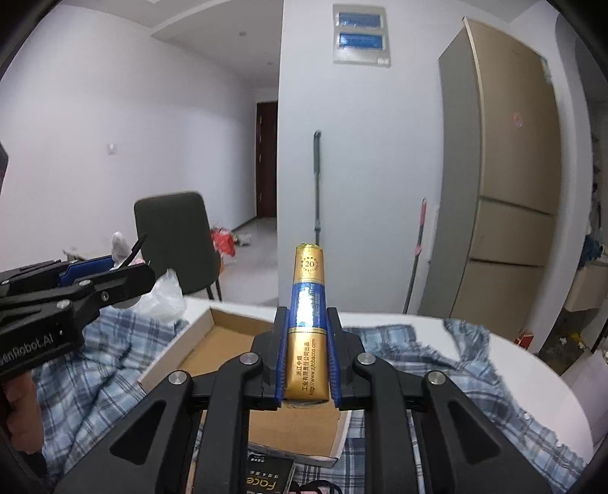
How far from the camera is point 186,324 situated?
35.1 cm

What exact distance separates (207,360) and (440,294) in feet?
3.745

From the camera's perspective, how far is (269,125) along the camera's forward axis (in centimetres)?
362.4

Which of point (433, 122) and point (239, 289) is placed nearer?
point (433, 122)

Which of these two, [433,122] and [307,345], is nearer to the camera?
[307,345]

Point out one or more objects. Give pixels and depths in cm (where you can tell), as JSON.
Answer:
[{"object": "tall gold refrigerator", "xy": [505, 190]}, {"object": "mop handle", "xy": [317, 190], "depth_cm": 126.2}, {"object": "dark chair", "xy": [174, 243], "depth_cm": 96.0}, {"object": "gold-and-blue cigarette pack", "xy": [309, 323], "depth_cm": 10.1}, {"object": "blue-and-white plaid cloth", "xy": [437, 365], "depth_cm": 25.3}]

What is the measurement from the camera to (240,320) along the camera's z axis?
349 millimetres

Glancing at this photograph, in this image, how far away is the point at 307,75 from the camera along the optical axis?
3.444 ft

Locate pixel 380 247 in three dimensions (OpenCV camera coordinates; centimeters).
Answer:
(45.6, -3.5, 131.1)

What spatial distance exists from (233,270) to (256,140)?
2627 mm

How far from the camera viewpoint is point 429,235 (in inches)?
48.24

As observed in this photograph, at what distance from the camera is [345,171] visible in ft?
3.977

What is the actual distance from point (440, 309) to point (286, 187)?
1.079 metres

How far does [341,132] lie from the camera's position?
114.1 cm

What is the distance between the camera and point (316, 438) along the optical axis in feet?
0.649

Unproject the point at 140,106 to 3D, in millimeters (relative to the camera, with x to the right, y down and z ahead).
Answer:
(-1367, -1240, 1318)

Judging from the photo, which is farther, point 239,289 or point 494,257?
point 239,289

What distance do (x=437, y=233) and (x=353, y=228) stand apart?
501 mm
